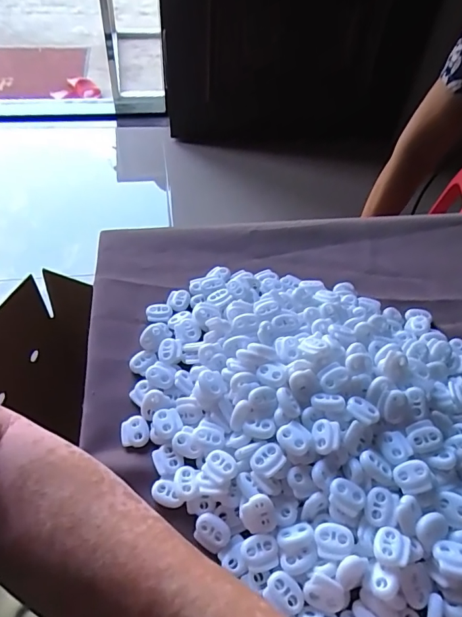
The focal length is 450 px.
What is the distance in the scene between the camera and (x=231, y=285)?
388 mm

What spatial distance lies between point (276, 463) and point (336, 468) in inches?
1.60

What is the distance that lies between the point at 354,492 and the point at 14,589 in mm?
195

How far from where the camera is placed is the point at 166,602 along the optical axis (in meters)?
0.201

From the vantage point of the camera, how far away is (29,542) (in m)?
0.219

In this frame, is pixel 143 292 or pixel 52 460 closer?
pixel 52 460

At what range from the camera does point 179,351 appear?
1.136ft

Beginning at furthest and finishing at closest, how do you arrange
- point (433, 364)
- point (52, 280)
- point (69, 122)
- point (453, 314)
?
1. point (69, 122)
2. point (52, 280)
3. point (453, 314)
4. point (433, 364)

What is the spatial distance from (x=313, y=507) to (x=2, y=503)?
0.173 meters

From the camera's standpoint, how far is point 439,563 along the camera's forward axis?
0.808ft

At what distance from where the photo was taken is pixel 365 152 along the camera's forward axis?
1.744m

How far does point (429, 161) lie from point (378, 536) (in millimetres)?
675

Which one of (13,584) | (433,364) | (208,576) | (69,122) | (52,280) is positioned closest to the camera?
(208,576)

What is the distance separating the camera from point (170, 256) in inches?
17.12

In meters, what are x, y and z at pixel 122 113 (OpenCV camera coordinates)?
(-0.443, -0.795, 1.828)

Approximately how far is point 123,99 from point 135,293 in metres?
1.722

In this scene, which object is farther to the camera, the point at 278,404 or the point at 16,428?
the point at 278,404

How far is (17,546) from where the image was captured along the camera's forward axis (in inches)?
8.71

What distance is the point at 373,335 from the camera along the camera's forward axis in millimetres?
340

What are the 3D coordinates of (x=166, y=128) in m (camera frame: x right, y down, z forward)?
(-0.251, -0.700, 1.746)

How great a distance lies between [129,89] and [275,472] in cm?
259.9

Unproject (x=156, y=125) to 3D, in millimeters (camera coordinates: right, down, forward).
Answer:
(-294, -725, 1774)
